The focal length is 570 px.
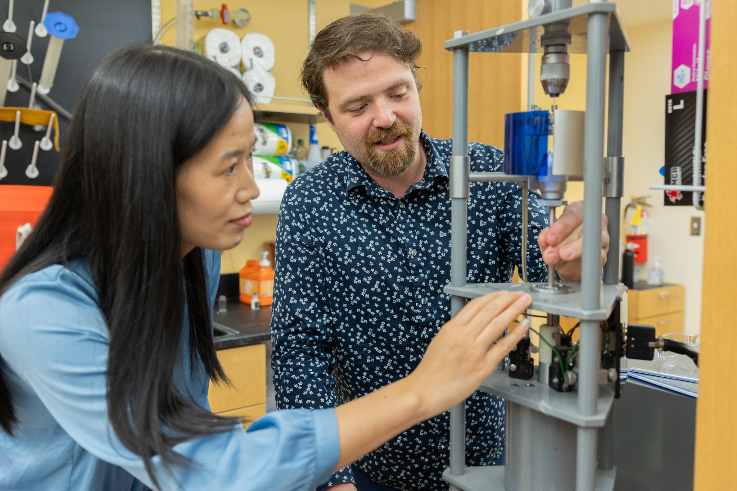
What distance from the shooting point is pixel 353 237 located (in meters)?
1.17

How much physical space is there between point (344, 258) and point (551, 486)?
1.98 ft

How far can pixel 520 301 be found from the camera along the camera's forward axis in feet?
2.20

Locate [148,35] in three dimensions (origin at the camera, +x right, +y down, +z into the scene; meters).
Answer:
(-0.86, -0.82, 2.24)

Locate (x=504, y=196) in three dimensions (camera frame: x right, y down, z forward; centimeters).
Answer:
(28, -10, 117)

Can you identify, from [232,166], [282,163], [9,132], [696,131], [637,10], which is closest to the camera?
[696,131]

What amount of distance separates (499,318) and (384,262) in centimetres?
50

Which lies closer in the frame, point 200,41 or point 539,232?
point 539,232

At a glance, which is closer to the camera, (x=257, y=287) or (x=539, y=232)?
(x=539, y=232)

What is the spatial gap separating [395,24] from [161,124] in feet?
2.43

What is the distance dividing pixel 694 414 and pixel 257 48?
6.42 feet

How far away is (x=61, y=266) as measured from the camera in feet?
2.39

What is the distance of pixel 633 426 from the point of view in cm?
114

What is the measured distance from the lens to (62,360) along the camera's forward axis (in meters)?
0.66

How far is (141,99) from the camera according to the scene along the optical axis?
2.31ft

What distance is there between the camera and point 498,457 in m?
1.21

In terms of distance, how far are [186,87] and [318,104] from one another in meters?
0.60

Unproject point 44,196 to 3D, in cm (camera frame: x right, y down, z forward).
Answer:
(-104, -16, 185)

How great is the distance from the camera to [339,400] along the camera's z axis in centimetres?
128

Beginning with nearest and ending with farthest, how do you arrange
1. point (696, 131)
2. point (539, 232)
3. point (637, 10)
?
point (696, 131) → point (539, 232) → point (637, 10)

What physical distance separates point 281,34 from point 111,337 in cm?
216

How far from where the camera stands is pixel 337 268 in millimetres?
1166

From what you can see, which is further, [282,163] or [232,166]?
[282,163]
